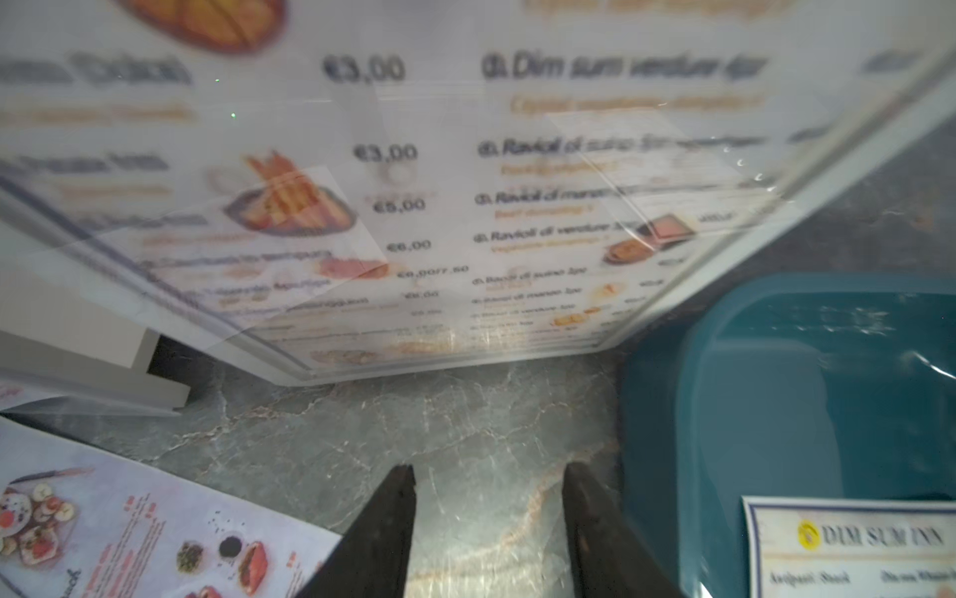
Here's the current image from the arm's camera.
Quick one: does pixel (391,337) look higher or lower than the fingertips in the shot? Higher
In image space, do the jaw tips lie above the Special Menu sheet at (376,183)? No
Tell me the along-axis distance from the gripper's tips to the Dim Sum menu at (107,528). 2.8 cm
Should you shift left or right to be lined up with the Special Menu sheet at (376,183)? Left
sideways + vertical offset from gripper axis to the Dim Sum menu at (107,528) 16.8 cm to the left, 6.7 cm down
